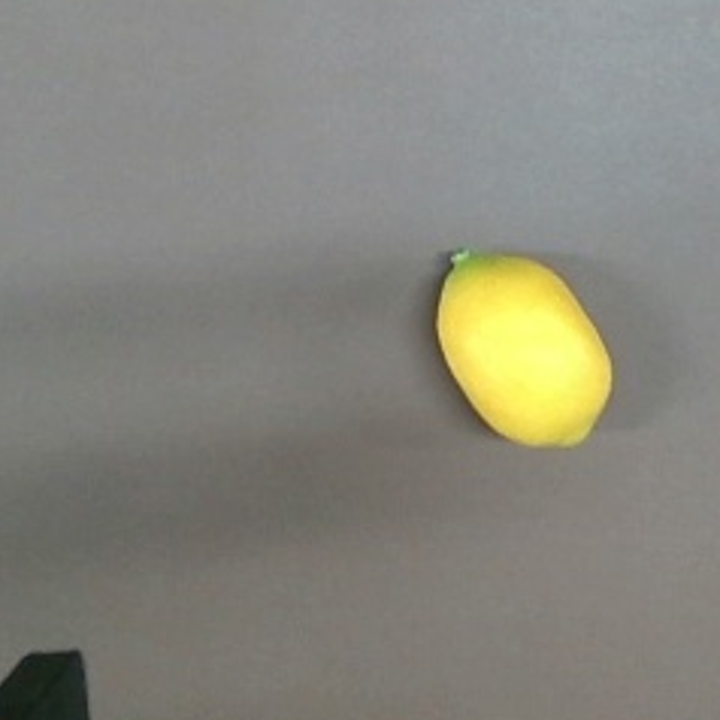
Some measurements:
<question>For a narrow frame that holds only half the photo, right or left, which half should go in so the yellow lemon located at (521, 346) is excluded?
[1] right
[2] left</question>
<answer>[2] left</answer>
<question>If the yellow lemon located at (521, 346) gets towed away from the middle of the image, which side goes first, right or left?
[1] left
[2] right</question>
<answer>[2] right</answer>
